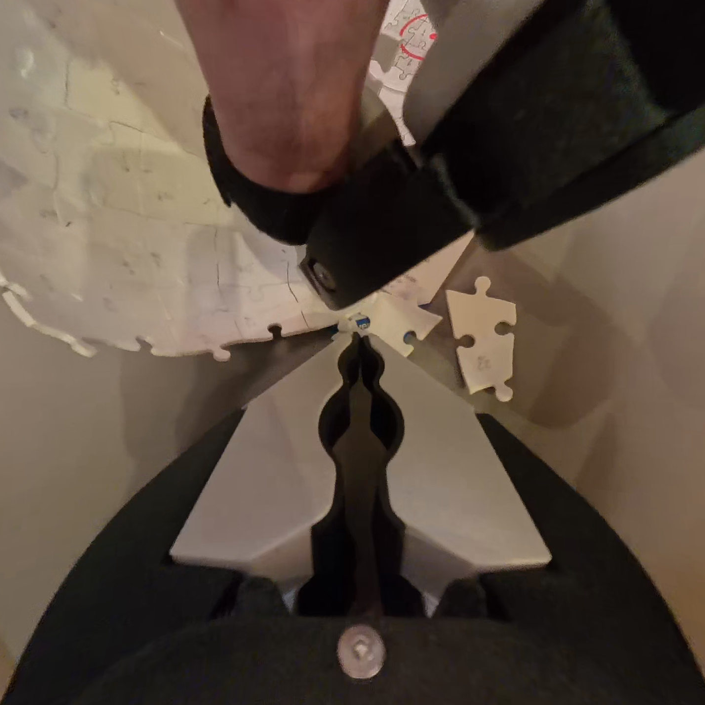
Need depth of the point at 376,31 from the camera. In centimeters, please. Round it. 5 centimetres
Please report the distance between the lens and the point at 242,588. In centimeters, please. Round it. 6 centimetres
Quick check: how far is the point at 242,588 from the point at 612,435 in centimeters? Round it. 12 centimetres
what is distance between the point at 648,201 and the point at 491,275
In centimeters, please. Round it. 6 centimetres
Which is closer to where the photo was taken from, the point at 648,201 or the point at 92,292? the point at 92,292
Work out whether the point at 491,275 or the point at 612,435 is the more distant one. the point at 491,275
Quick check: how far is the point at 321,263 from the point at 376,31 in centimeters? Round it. 3 centimetres
